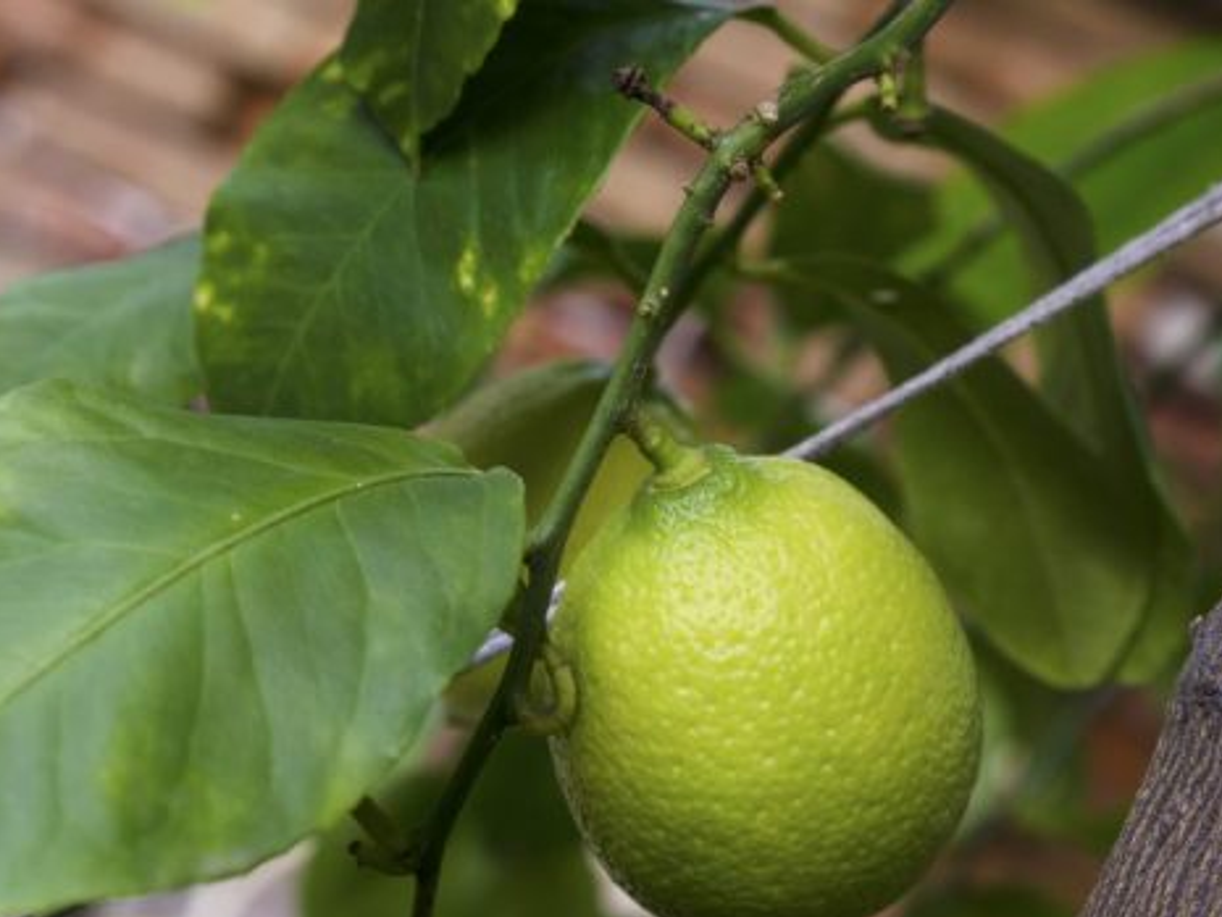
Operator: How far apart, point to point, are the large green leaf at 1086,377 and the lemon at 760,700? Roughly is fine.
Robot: 5 inches
